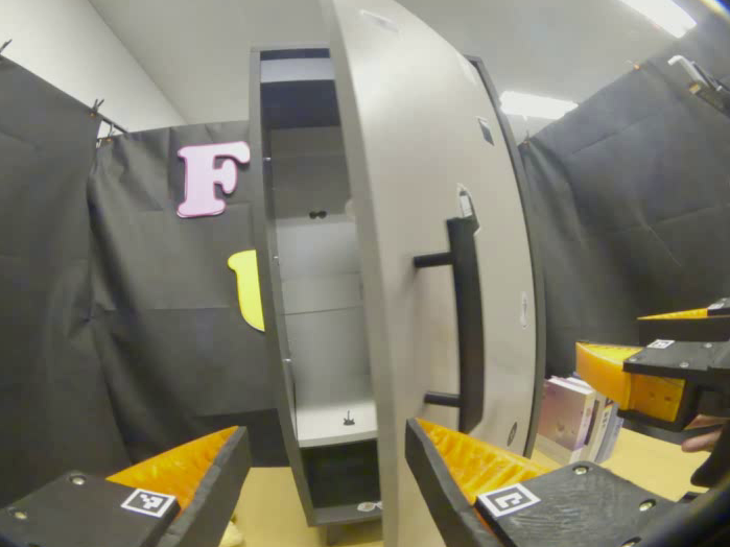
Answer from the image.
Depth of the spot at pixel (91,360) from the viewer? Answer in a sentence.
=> In this image, the depth of the spot at pixel (91,360) is roughly 67.7 cm.
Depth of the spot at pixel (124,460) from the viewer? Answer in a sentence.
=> In this image, the depth of the spot at pixel (124,460) is roughly 65.9 cm.
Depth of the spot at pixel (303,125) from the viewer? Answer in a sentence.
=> In this image, the depth of the spot at pixel (303,125) is roughly 58.7 cm.
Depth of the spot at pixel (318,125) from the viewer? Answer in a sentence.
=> In this image, the depth of the spot at pixel (318,125) is roughly 60.7 cm.
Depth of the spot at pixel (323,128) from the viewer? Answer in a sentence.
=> In this image, the depth of the spot at pixel (323,128) is roughly 62.1 cm.
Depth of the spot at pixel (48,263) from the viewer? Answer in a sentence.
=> In this image, the depth of the spot at pixel (48,263) is roughly 57.5 cm.
